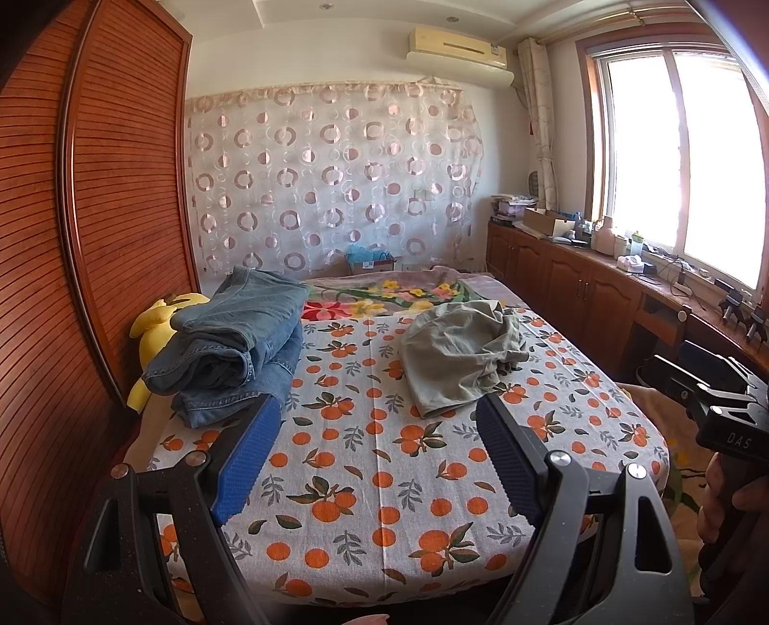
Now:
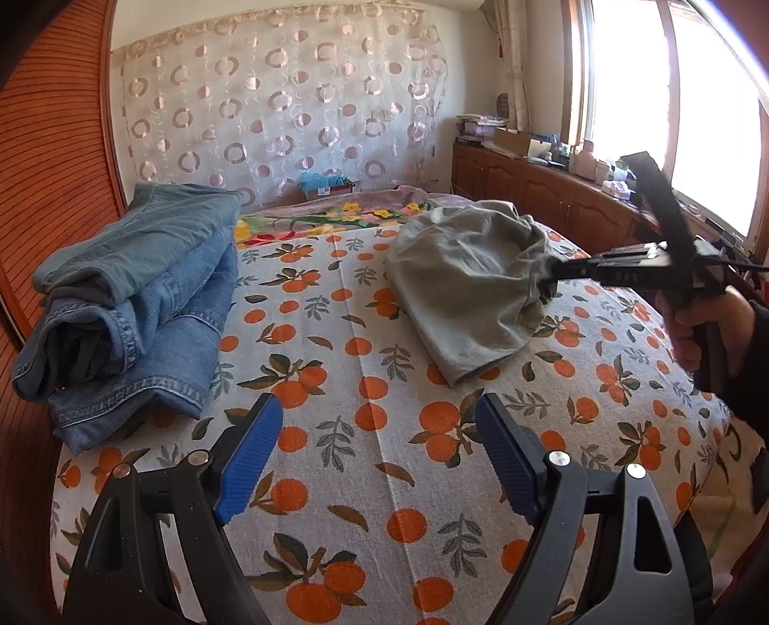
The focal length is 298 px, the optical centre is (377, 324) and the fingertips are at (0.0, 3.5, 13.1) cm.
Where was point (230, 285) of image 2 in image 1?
[298, 348]
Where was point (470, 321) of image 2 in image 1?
[442, 383]
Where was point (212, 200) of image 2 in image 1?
[290, 291]
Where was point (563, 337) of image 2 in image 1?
[509, 397]
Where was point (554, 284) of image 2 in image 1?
[514, 362]
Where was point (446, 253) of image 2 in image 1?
[435, 341]
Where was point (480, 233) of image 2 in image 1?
[462, 327]
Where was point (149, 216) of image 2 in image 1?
[251, 297]
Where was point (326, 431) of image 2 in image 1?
[349, 432]
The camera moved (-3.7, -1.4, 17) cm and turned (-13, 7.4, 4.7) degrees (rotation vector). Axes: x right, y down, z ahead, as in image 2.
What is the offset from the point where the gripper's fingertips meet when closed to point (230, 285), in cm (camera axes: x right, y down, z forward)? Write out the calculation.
Same point in image 1: (298, 348)
Lens distortion: too large to triangulate
Depth by eye ~ 27.0 cm
Right of the camera ~ -14.6 cm
Down from the camera ~ -3.8 cm
From the fingertips = (right, down, depth) - fingertips = (-14.6, -3.8, 27.0) - (0.0, 3.5, 13.1) = (-14.6, -7.3, 13.9) cm
Would closing now pinch that exact spot? no
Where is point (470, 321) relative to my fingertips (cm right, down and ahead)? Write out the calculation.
Same point in image 1: (442, 383)
Lens distortion: small
With the camera's turn undone = (442, 383) rotated by (13, -7.4, -4.7) degrees = (403, 310)
Parallax in x = 403 - 470 = -67 px
Pixels from centre = 403 - 377 = 26 px
Depth = (focal length * move right - pixels from centre * move ahead) / parallax = (298 * (-3.7) - 26 * 17) / (-67) = (-1102.6 - 442) / (-67) = -1544.6 / (-67) = 23.1 cm
Right of the camera ~ 7.5 cm
Down from the camera ~ -0.2 cm
From the fingertips = (right, down, depth) - fingertips = (7.5, -0.2, 23.1) - (0.0, 3.5, 13.1) = (7.5, -3.7, 10.0) cm
Would closing now pinch that exact spot? no
